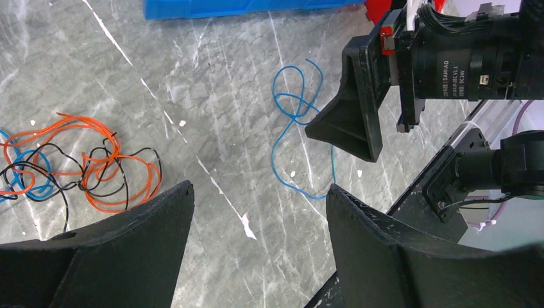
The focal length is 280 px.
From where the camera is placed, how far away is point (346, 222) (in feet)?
0.352

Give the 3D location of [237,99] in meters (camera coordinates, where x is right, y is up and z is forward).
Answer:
(-0.040, 0.067, 0.327)

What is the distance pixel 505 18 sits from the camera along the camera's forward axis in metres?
0.174

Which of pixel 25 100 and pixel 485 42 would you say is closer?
pixel 485 42

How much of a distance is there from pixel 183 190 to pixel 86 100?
0.665 ft

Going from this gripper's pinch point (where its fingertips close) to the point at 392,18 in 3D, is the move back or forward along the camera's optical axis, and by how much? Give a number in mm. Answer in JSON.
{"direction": "forward", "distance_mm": 34}

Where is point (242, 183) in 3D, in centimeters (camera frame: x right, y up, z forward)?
(-3.3, -3.2, 31.5)

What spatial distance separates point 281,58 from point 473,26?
0.220 metres

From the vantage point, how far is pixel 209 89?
0.314 m

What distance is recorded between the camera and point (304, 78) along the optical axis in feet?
1.217

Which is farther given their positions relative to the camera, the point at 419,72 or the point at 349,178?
the point at 349,178

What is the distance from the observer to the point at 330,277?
348 millimetres

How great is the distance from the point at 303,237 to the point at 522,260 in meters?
0.314

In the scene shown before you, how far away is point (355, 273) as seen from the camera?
9.7cm

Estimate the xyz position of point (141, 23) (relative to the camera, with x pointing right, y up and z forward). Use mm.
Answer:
(-138, 141, 292)

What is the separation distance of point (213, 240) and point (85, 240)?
9.23 inches

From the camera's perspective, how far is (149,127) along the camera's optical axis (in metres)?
0.283

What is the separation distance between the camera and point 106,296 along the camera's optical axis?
2.76 inches

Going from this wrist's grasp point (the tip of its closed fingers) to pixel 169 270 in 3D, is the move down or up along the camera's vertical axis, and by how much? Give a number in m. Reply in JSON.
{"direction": "down", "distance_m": 0.029}

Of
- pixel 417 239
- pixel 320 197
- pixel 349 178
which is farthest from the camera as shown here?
pixel 349 178

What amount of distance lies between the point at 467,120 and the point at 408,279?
0.575 meters

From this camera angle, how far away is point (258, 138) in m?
0.331

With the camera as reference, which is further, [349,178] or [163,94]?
[349,178]

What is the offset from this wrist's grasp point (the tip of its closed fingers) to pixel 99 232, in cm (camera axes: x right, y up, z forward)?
(-4.3, -0.5, -7.1)

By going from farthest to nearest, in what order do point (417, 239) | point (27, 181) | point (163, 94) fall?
point (163, 94), point (27, 181), point (417, 239)

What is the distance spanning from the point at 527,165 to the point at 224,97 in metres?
0.397

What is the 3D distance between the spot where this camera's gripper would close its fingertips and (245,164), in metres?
0.173
